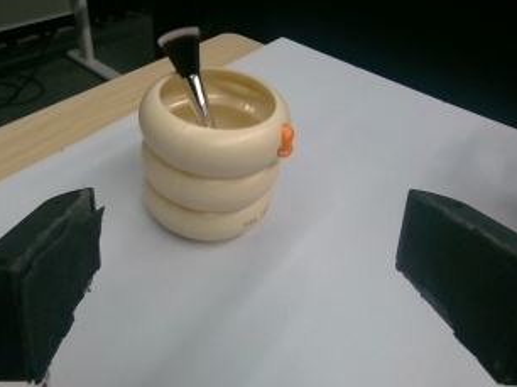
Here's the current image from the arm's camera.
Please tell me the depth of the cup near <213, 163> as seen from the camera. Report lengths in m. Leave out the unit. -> 0.221
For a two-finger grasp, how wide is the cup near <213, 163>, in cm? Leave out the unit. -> 10.0
